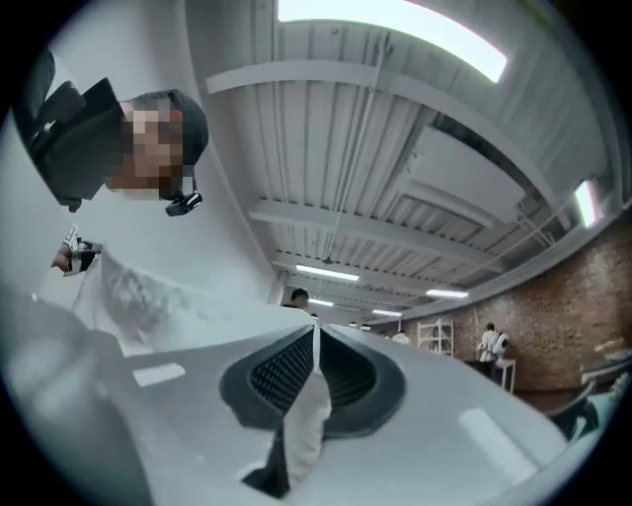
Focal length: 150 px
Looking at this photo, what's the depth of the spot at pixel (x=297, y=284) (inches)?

About 174 inches

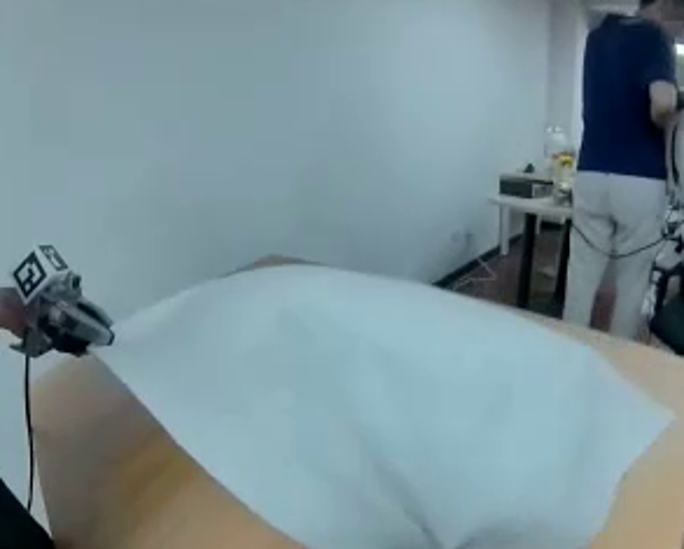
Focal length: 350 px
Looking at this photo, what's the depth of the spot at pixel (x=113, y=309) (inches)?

About 47 inches

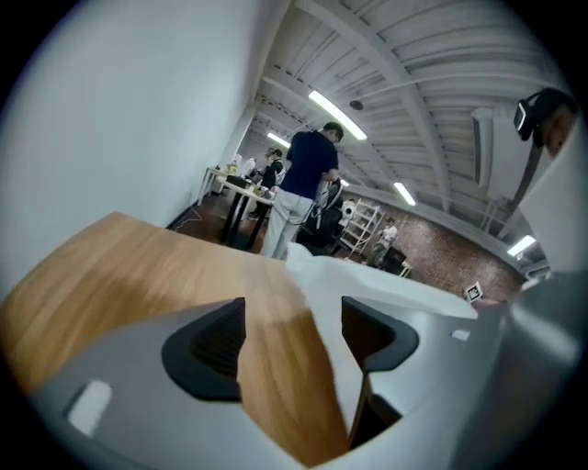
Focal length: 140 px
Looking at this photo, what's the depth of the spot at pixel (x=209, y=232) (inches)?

About 69 inches

